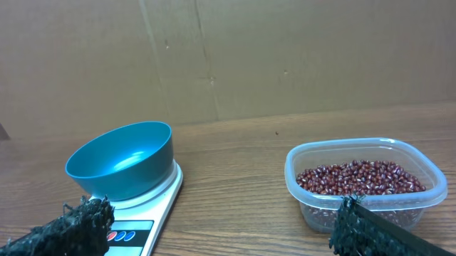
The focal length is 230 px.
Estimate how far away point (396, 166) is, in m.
0.30
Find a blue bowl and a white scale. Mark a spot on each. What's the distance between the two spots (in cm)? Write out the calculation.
Blue bowl: pixel (121, 159), depth ~ 44.2 cm
White scale: pixel (141, 212), depth ~ 34.0 cm
Offset in the image plane ~ 9.9 cm
Depth offset = 44.2 - 34.0 = 10.2 cm
Straight-line distance = sqrt(offset in the image plane**2 + depth offset**2) = sqrt(9.9**2 + 10.2**2) = 14.2 cm
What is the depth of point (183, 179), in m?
0.43
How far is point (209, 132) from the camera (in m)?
0.60
